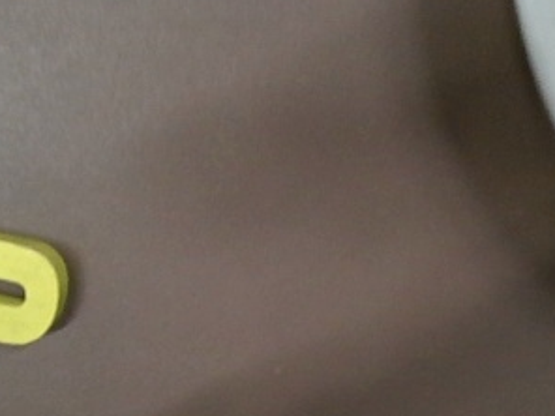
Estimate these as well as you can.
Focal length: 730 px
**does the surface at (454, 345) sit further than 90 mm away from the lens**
yes

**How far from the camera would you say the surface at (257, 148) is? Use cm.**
16.8

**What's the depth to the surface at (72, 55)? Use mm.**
166

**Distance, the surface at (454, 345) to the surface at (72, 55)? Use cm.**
11.1

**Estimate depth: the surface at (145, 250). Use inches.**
6.8

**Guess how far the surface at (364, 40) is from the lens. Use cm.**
16.5

